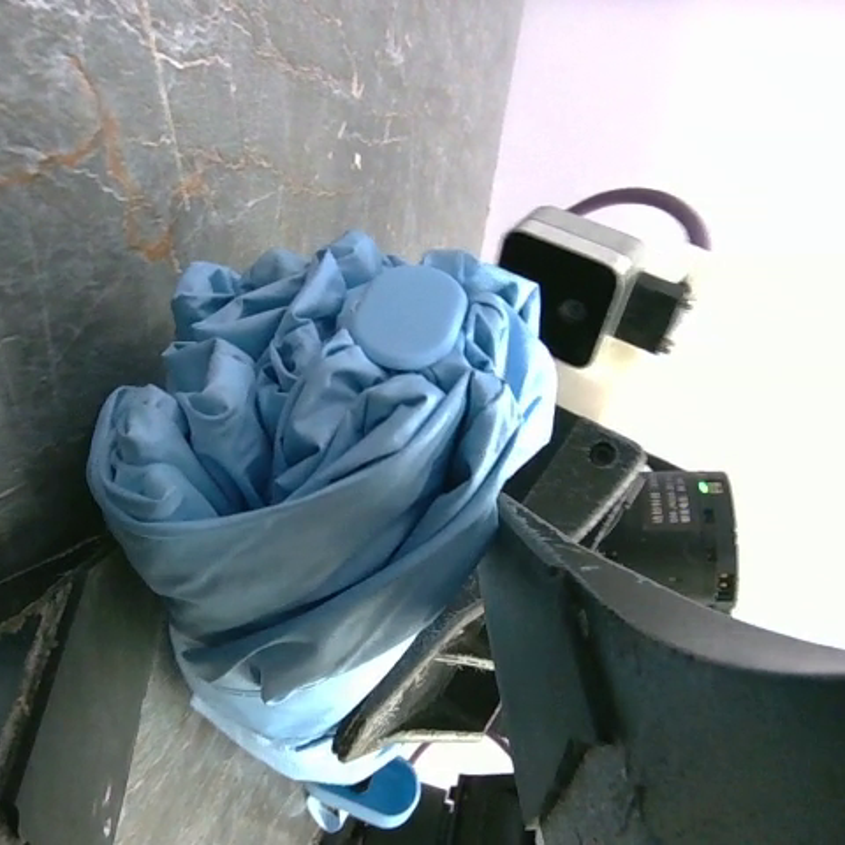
Input: What width must the gripper clear to close on the blue oval cap at (409, 317)? Roughly is fine.
Output: Around 16 mm.
Input: Give me the depth of the cloth. Roughly is fine.
Output: Around 96 mm.
